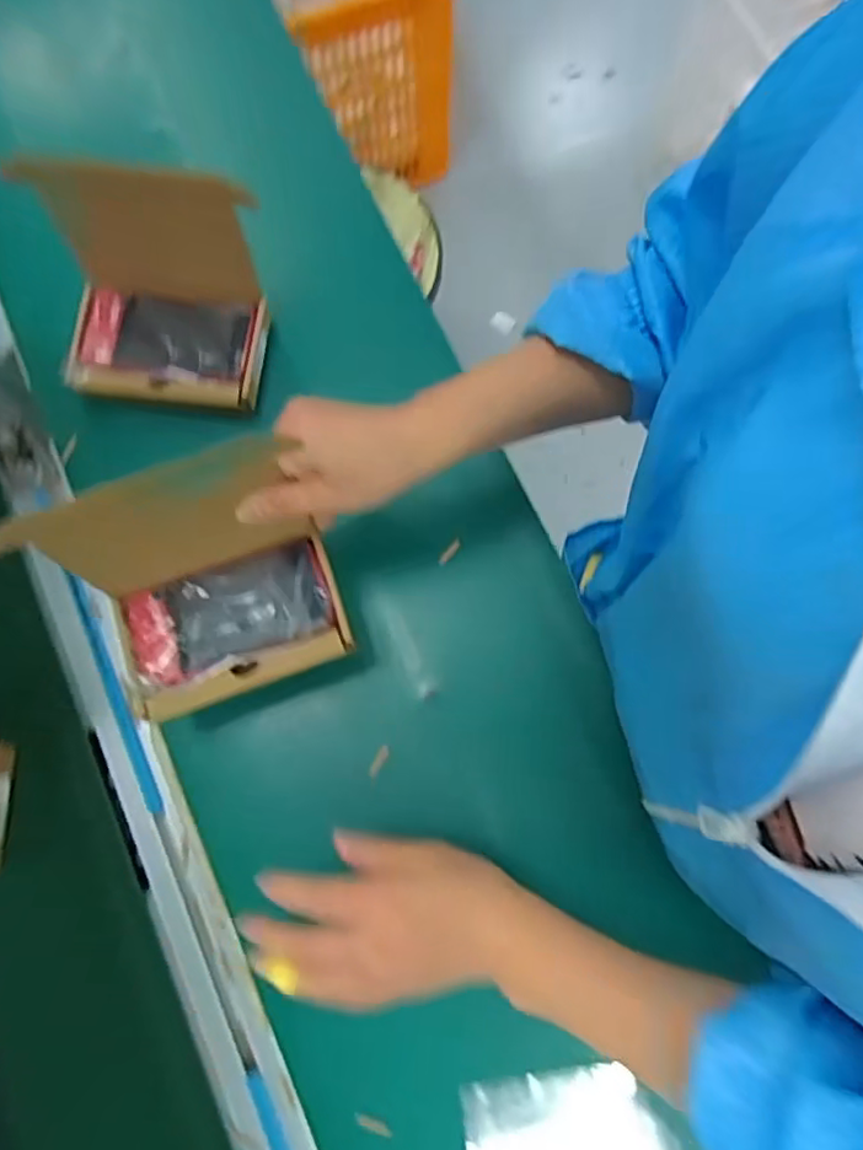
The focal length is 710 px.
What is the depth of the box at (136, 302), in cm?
48.8
